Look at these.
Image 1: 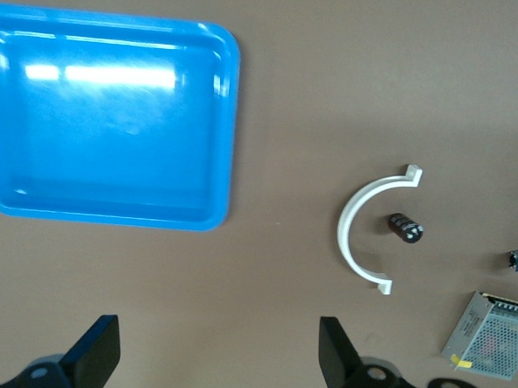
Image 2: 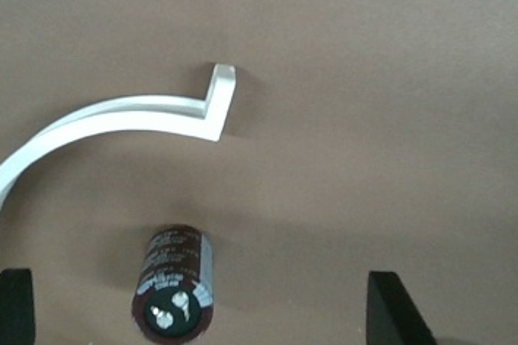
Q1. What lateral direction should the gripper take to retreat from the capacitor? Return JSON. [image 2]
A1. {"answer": "right"}

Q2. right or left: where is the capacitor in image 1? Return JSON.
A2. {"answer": "right"}

